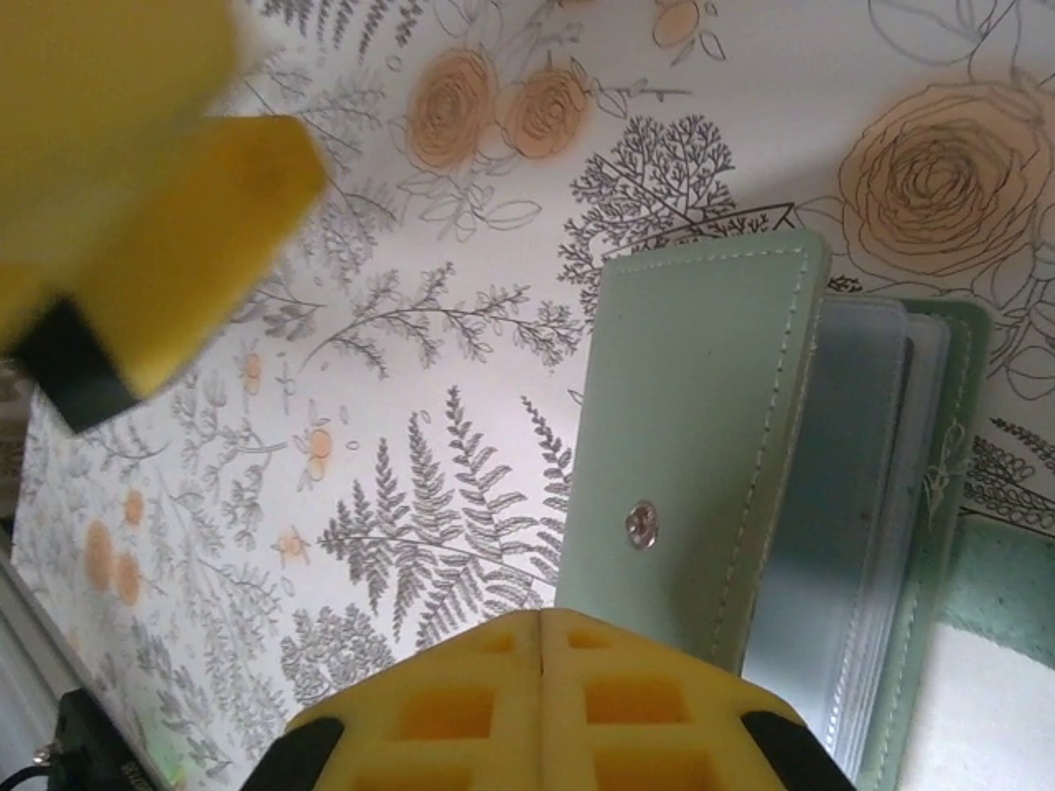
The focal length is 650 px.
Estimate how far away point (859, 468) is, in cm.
12.7
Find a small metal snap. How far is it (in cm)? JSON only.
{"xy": [643, 528], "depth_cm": 12.7}
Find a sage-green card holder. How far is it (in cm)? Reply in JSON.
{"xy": [709, 328], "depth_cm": 11.7}
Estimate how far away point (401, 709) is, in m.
0.067
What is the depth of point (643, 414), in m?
0.133
